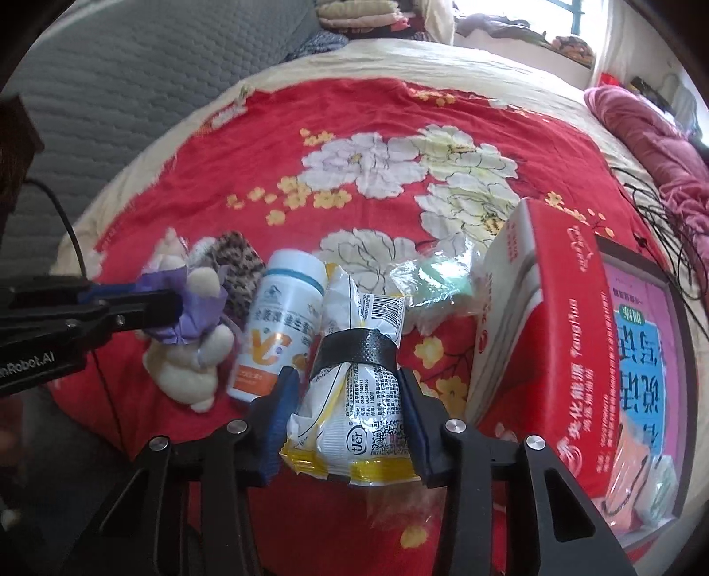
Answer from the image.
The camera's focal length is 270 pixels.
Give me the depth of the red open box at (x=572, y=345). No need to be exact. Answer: It's 4 in away.
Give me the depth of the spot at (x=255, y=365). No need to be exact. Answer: It's 6 in away.
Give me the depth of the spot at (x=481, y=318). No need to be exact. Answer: It's 7 in away.
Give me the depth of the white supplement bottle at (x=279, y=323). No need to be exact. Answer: It's 7 in away.
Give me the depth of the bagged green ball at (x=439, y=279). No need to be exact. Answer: It's 7 in away.
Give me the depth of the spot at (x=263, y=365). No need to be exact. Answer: It's 6 in away.
